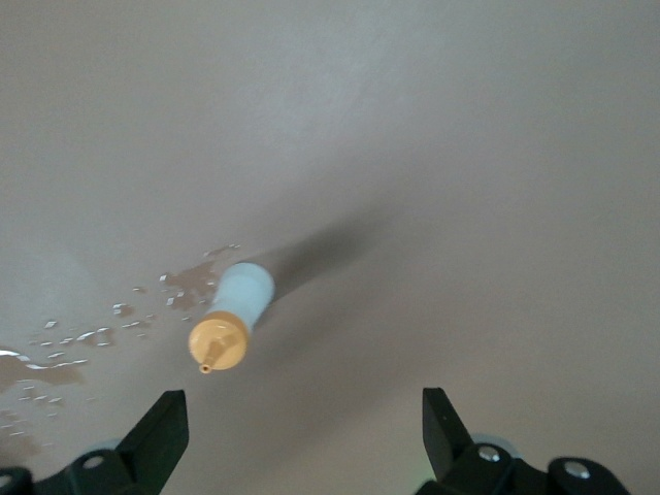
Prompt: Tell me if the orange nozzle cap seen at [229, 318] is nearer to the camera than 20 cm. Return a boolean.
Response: false

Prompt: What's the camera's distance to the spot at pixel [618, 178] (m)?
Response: 0.500

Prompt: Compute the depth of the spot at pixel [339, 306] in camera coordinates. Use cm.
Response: 53.7

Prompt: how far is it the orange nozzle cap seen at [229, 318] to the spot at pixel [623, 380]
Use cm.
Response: 57.2

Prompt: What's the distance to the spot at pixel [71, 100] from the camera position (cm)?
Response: 46.2

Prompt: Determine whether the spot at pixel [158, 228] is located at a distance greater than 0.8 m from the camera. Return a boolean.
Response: false

